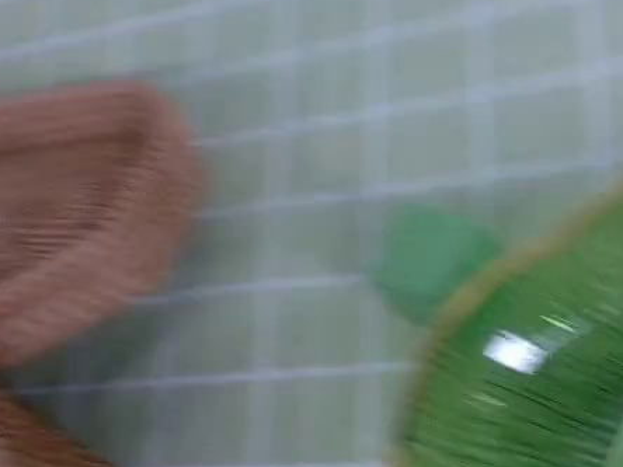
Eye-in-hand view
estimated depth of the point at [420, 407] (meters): 0.424
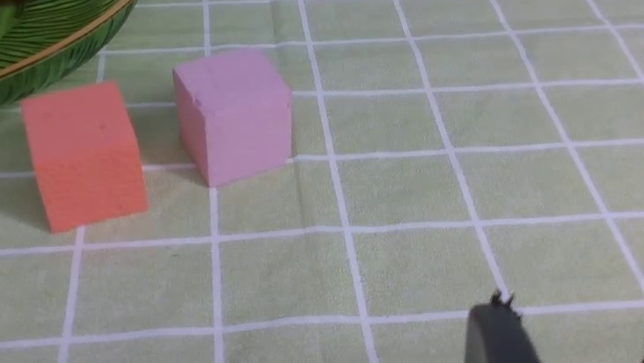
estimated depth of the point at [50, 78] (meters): 0.318
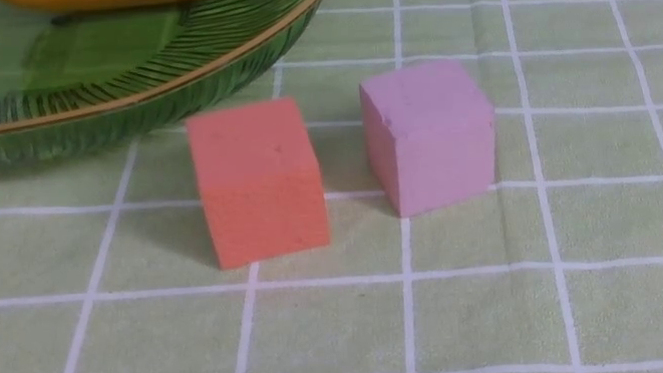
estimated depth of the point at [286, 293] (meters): 0.287
